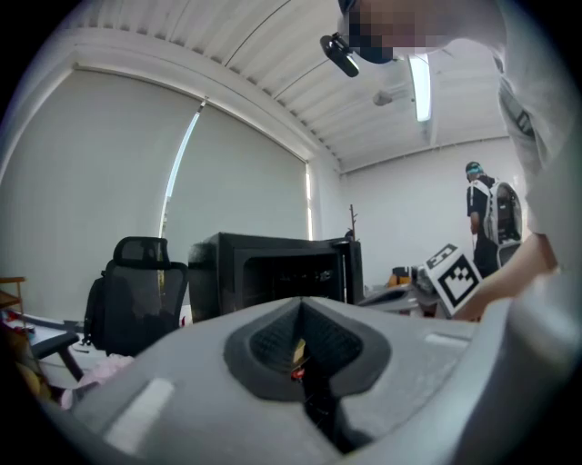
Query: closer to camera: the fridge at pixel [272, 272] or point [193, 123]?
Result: the fridge at pixel [272, 272]
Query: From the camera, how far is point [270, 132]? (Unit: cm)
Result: 158.2 centimeters
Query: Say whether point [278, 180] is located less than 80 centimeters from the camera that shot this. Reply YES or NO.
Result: NO
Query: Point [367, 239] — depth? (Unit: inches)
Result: 97.1 inches
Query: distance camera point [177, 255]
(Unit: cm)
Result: 83.4 centimeters
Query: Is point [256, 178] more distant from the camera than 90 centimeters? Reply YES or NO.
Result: YES
